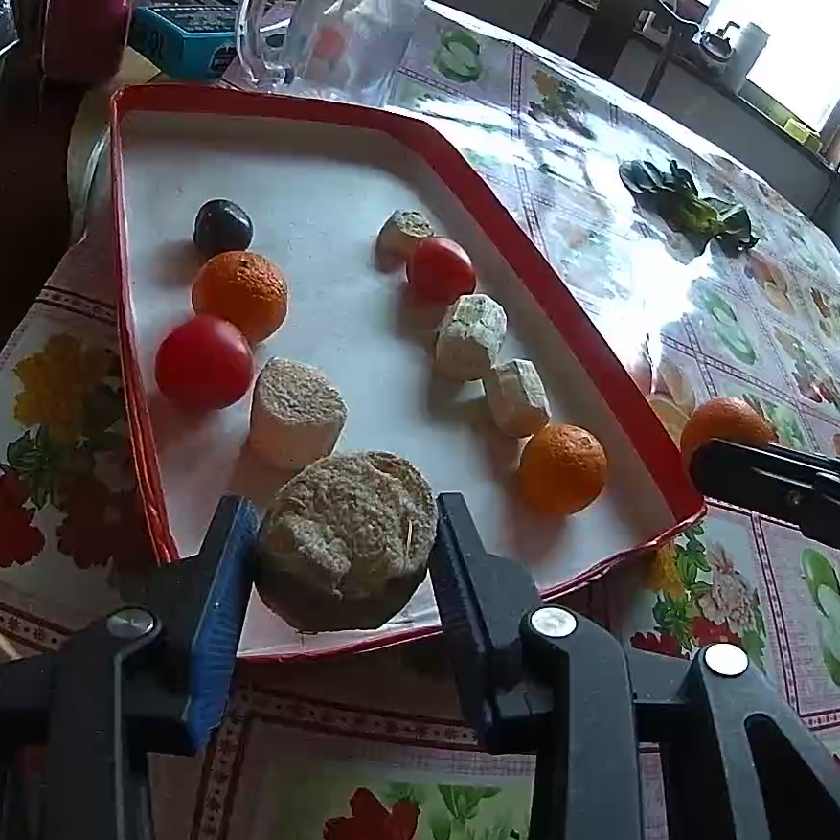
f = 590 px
Prompt: Of the maroon flask located at (92, 3) and the rough beige round chunk located at (346, 545), which has the smaller depth?
1: the maroon flask
2: the rough beige round chunk
Response: 2

Prompt: For a 1 centimetre opening, is the rough beige round chunk located at (346, 545) narrow enough?
1: Yes
2: No
Response: 2

Prompt: farther from camera: the dark plum located at (221, 225) or the blue box located at (188, 37)?
1: the blue box
2: the dark plum
Response: 1

